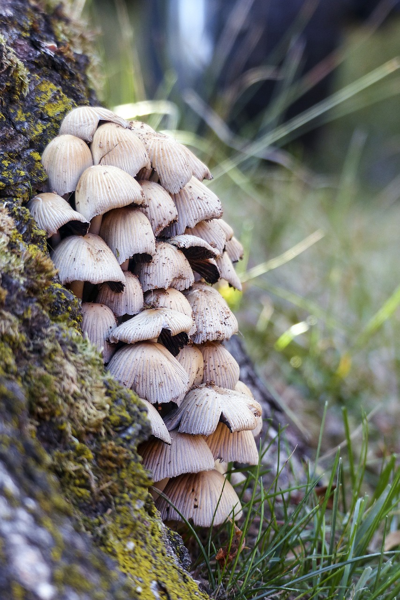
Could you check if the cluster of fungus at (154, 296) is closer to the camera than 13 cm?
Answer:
No
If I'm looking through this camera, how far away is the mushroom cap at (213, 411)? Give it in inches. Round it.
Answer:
10 in
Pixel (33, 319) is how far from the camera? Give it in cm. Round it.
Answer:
21 cm
